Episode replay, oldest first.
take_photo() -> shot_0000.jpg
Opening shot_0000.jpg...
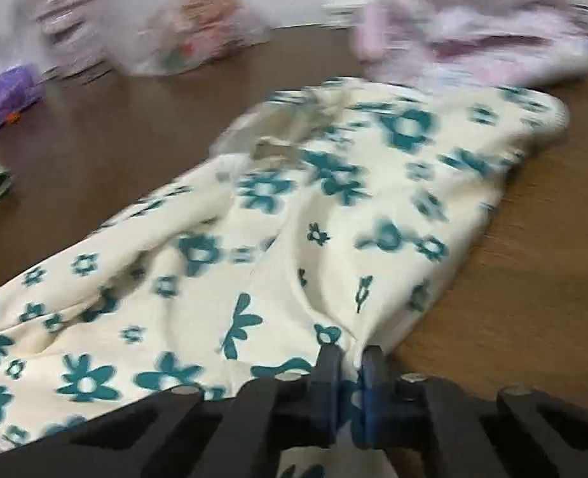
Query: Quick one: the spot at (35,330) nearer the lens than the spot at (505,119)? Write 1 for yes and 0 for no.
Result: 1
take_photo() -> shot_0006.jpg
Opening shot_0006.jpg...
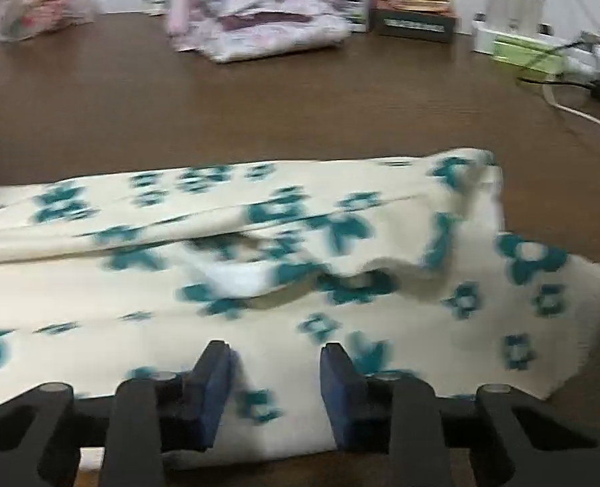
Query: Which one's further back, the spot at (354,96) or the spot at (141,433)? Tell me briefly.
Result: The spot at (354,96) is more distant.
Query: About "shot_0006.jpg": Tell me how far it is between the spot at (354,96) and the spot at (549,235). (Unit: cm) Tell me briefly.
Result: 20.7 cm
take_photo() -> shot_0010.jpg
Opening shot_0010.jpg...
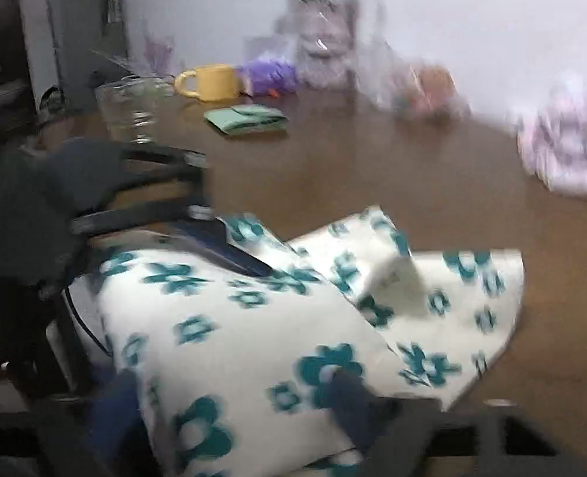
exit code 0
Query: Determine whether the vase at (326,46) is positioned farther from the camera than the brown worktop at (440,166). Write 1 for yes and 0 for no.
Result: 1
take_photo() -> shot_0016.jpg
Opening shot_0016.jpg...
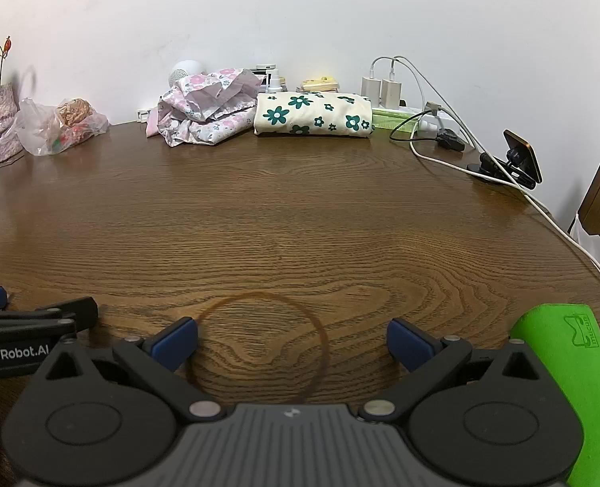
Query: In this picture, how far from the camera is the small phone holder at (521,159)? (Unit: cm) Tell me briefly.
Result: Roughly 31.9 cm.
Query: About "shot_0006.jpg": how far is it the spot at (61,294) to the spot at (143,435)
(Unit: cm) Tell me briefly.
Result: ~12.9 cm
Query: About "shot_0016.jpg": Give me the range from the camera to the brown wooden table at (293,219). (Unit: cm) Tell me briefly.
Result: Close to 24.6 cm.
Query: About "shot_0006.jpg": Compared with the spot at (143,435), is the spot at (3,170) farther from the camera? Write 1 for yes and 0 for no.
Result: 1
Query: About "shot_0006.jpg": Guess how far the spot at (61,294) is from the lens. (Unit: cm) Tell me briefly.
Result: The spot at (61,294) sits about 18.1 cm away.
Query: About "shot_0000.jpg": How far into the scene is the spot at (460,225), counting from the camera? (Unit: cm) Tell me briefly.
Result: Looks like 19.6 cm.
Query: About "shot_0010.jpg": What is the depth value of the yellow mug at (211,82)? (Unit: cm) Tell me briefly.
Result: Around 99.3 cm.
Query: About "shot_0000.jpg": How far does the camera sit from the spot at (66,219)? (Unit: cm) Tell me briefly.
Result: About 32.1 cm from the camera.
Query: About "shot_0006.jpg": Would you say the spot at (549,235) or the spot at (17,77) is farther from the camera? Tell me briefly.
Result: My answer is the spot at (17,77).
